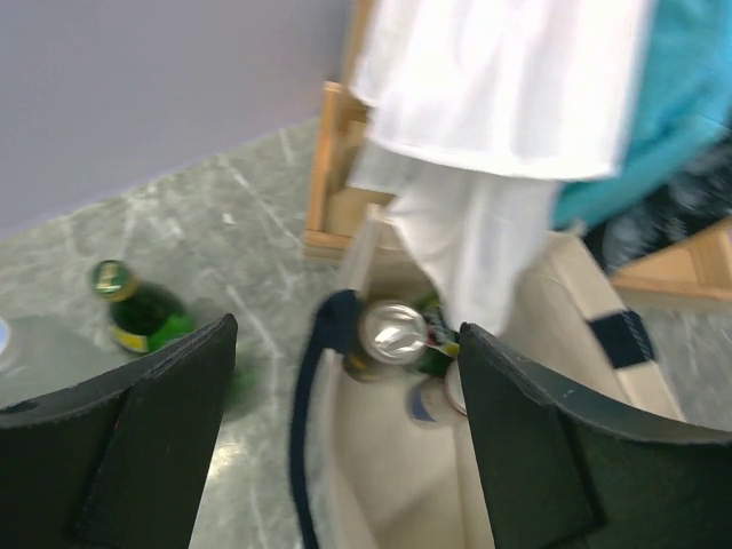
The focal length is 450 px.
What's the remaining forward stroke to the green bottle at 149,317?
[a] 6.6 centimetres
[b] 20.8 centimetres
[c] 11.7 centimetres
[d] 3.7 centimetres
[c]
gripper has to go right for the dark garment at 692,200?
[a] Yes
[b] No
[a]
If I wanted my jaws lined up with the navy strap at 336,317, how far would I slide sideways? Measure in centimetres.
1.0 centimetres left
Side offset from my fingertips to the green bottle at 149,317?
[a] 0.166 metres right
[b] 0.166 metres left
[b]
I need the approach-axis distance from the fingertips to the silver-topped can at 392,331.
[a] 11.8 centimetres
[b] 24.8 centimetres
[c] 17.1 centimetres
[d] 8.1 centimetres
[a]
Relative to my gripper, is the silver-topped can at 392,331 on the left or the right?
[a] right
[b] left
[a]
